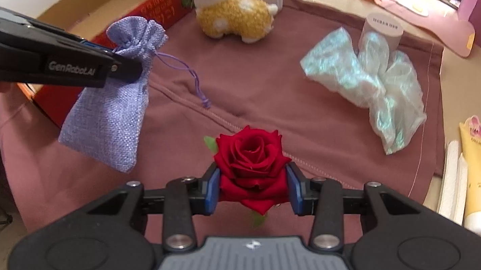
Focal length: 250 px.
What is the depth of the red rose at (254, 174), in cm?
14.4
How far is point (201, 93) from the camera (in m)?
0.278
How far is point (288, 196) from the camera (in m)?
0.130
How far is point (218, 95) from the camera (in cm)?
27.4
